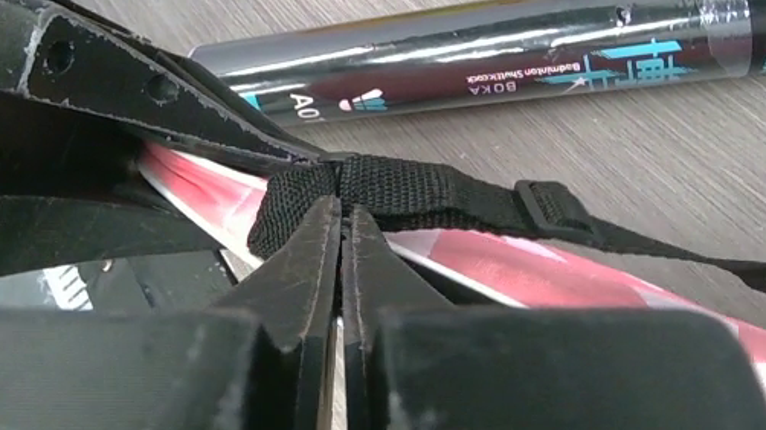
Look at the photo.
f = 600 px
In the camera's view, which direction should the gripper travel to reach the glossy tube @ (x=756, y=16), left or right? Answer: Right.
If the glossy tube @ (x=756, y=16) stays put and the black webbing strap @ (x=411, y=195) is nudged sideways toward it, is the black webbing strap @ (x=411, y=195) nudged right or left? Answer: Right.
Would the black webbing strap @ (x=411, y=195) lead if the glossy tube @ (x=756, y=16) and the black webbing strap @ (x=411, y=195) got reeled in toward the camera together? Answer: Yes.
